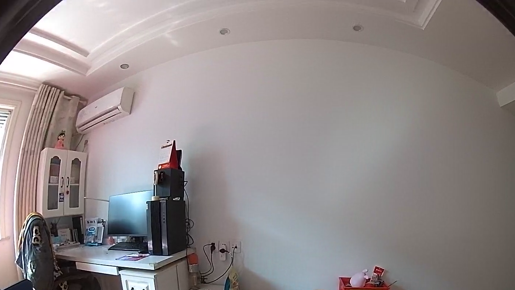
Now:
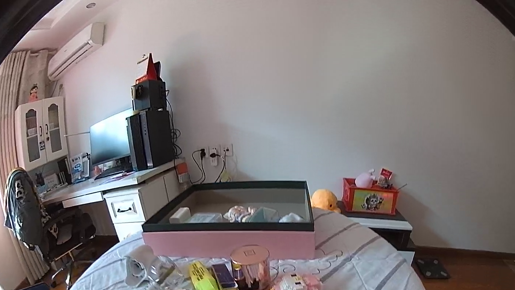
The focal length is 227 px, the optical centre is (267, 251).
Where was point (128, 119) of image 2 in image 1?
[148, 203]
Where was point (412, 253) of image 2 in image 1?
out of view
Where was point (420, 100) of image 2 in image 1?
[411, 196]
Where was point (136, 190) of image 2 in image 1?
[152, 275]
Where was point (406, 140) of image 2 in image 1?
[397, 237]
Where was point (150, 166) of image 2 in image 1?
[164, 253]
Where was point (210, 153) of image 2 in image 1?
[220, 248]
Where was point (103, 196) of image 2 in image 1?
[118, 272]
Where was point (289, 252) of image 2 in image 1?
out of view
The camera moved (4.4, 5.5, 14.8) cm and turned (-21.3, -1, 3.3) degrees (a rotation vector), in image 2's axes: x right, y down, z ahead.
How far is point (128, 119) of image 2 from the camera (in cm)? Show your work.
In image 1: (148, 203)
Lens distortion: too large to triangulate
Estimated depth: about 97.6 cm
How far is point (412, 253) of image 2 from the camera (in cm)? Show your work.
In image 1: out of view, so can't triangulate
Estimated depth: about 113.3 cm
